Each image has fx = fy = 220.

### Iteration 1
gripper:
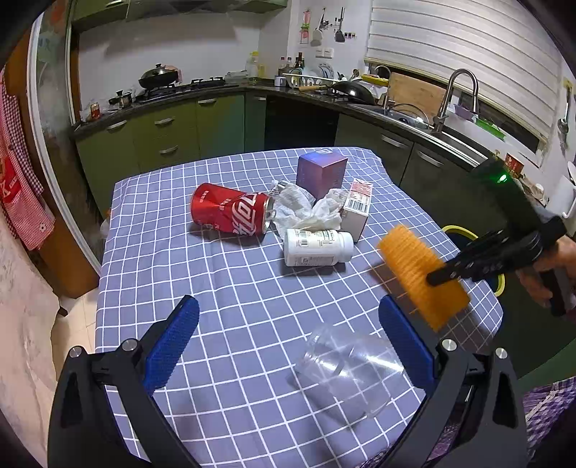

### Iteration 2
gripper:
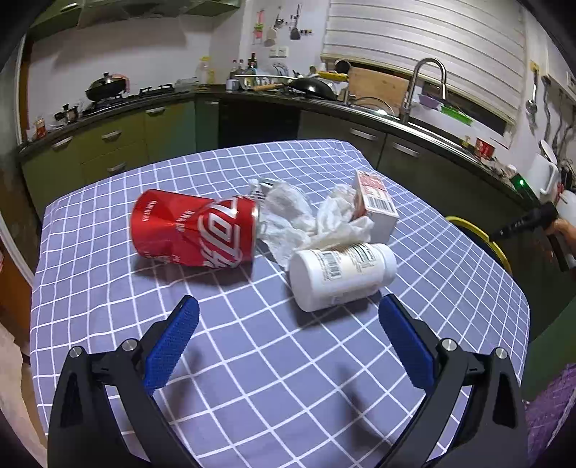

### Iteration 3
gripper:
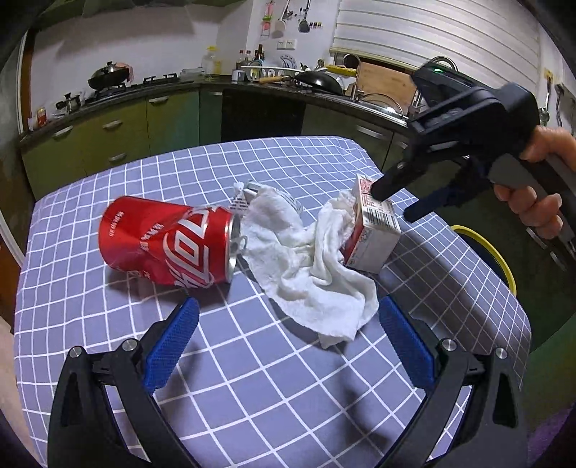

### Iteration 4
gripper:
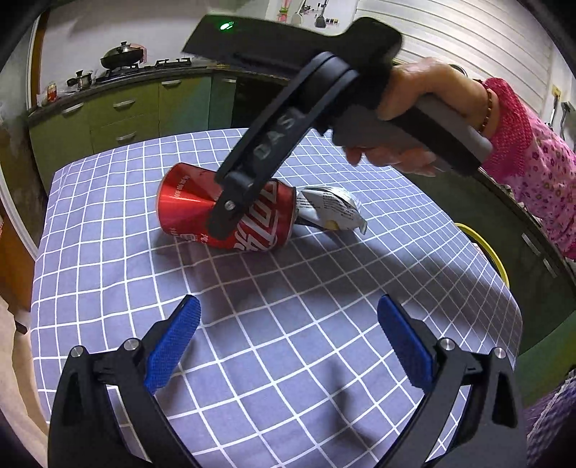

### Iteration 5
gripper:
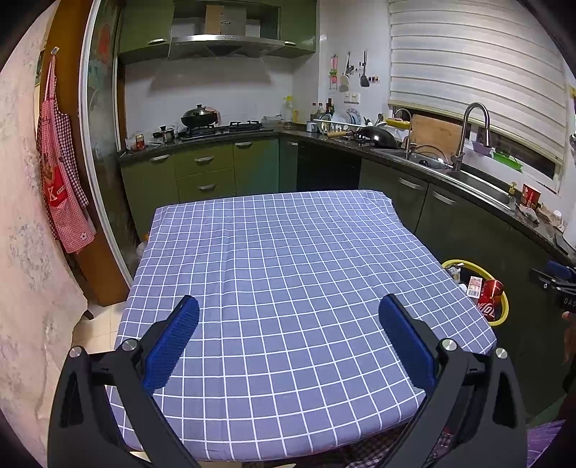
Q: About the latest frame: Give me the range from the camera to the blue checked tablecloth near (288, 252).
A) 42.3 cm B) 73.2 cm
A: A
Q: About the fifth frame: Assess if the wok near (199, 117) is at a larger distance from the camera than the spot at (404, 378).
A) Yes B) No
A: A
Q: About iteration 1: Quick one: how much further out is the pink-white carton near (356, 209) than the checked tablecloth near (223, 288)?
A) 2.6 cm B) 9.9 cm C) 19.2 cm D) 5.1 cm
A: D
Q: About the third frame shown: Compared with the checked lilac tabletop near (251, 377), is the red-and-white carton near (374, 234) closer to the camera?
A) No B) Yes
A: A
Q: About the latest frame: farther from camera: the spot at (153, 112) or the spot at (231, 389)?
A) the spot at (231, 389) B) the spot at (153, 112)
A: B
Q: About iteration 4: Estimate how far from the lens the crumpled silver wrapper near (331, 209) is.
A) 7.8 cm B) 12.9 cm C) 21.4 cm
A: C
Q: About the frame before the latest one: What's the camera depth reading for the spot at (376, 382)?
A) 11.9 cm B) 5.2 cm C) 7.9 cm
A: A
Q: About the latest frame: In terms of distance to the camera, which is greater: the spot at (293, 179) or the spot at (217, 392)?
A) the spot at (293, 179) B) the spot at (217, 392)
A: A
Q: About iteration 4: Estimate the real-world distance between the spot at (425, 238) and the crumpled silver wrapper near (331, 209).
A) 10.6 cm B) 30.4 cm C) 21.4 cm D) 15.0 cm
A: D
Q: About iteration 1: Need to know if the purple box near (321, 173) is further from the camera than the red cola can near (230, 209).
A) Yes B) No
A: A
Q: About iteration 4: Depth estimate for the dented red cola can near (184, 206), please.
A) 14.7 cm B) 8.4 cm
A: A
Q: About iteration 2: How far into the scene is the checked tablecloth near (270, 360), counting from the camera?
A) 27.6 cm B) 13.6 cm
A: B
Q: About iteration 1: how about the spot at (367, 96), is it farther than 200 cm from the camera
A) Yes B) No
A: B
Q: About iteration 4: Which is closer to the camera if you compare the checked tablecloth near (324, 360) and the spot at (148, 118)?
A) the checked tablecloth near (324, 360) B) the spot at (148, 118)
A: A
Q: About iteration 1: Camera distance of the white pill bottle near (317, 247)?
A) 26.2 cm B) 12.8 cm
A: A
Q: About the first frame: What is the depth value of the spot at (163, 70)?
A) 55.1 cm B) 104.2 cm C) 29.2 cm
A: B
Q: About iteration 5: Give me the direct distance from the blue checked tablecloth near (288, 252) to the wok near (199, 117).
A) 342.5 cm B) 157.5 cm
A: B
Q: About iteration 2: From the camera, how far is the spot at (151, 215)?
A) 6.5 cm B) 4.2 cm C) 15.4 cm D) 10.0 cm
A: C
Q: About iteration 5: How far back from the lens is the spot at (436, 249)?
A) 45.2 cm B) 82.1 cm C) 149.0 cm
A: B
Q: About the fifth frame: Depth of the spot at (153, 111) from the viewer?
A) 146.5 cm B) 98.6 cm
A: A
